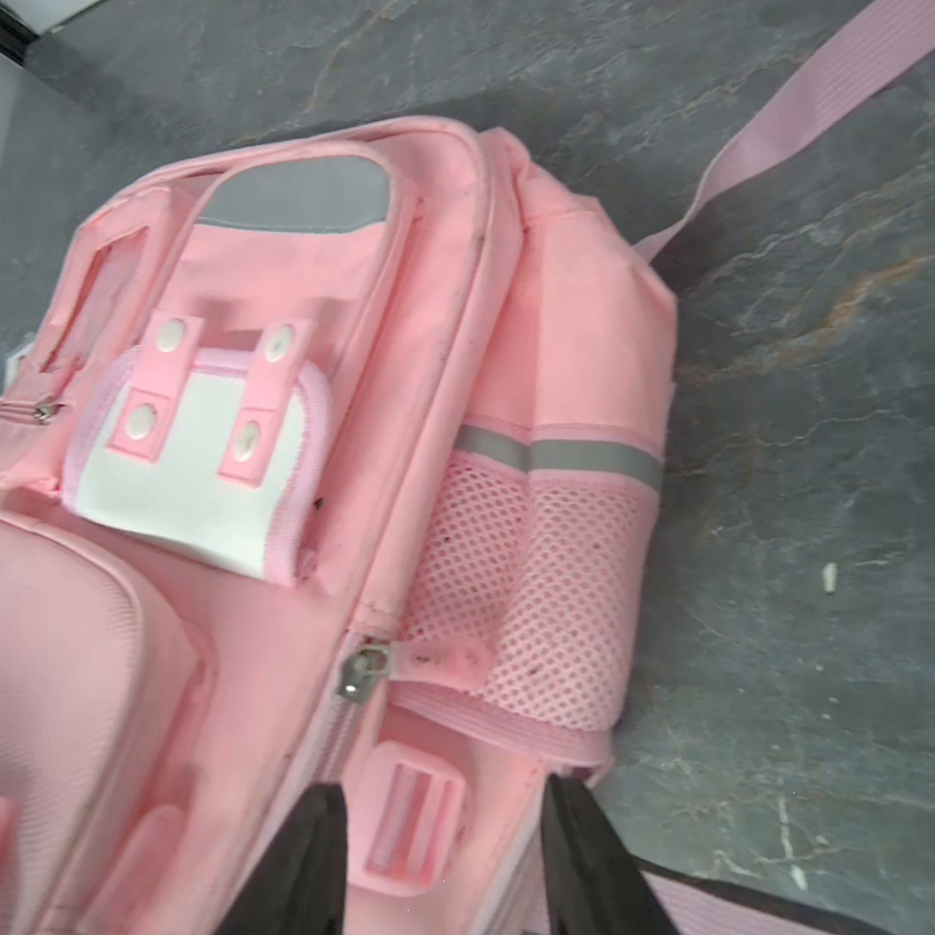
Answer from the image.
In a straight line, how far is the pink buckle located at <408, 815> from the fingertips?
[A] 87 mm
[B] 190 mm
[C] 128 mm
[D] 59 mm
A
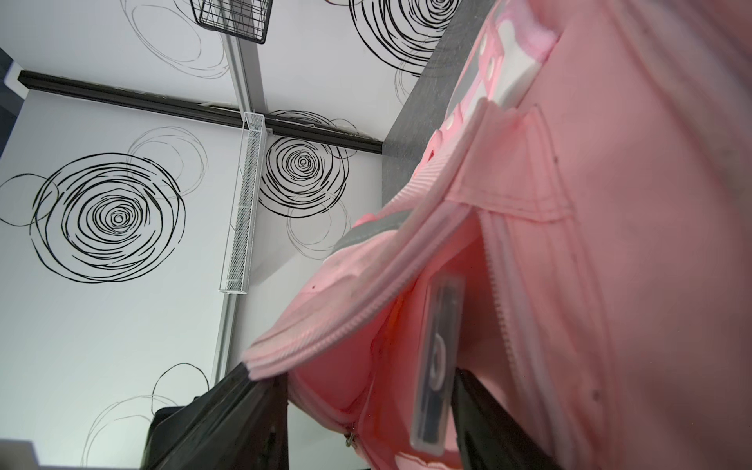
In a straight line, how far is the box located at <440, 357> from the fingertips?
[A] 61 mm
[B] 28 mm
B
